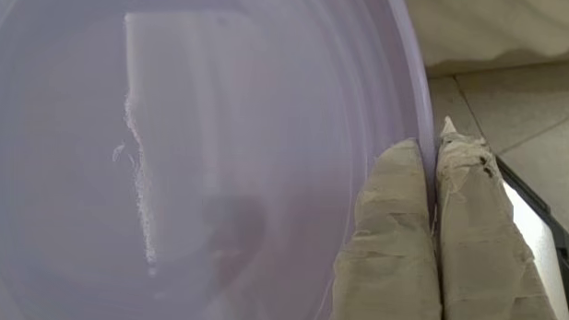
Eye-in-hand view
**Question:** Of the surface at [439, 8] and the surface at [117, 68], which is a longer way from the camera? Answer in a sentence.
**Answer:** The surface at [439, 8] is further.

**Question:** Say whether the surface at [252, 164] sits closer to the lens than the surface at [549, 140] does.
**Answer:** yes

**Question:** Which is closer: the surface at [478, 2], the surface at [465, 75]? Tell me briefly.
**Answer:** The surface at [478, 2], it seems.

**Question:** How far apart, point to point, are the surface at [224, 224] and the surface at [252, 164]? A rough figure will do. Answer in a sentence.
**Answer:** The distance is about 2 cm.

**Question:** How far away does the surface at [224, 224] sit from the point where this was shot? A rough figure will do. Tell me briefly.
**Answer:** 18 cm.

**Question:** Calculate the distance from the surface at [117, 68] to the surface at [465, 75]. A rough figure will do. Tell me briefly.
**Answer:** About 87 cm apart.

